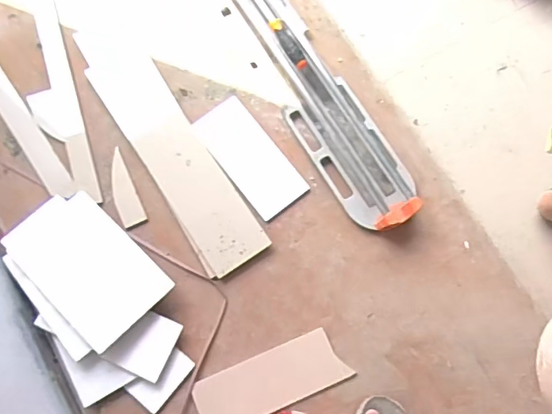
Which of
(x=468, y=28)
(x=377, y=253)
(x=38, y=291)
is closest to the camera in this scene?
(x=38, y=291)

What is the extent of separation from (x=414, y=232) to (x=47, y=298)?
26.85 inches

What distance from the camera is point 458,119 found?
1057 mm

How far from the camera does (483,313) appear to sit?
3.154 feet

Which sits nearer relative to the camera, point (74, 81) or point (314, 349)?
point (314, 349)

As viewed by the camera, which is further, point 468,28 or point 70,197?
point 468,28

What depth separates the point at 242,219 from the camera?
0.97 m

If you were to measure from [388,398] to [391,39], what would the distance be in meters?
0.73

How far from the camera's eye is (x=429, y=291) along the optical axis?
0.97 metres

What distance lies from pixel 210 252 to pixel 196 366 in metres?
0.21

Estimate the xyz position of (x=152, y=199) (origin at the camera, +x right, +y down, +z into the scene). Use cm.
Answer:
(-23.8, -1.5, 97.7)

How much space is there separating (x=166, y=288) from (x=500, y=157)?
72.5cm

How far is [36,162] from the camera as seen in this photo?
38.55 inches

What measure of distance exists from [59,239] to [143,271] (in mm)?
162

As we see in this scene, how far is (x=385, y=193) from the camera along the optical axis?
98.8 centimetres

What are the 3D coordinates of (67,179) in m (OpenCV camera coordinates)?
(-0.401, -0.053, 0.978)

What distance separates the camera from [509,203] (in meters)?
1.03

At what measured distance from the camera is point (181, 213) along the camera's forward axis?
3.187ft

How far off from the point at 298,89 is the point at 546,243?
579mm

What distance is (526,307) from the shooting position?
0.96 meters

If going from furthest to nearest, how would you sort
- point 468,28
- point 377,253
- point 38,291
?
point 468,28 → point 377,253 → point 38,291

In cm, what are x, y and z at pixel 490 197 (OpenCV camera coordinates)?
(43.8, -2.0, 102.7)

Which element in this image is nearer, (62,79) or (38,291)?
(38,291)
